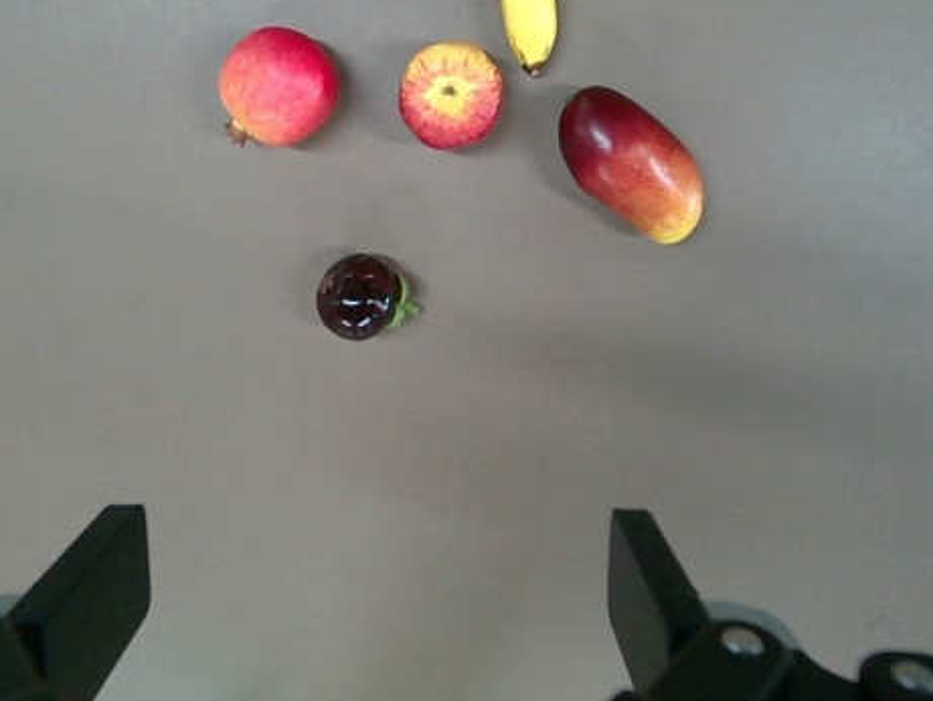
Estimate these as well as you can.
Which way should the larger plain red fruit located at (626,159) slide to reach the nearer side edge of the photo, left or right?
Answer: Right.
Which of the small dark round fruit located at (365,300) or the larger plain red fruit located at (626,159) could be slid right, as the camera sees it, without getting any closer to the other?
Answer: The larger plain red fruit.
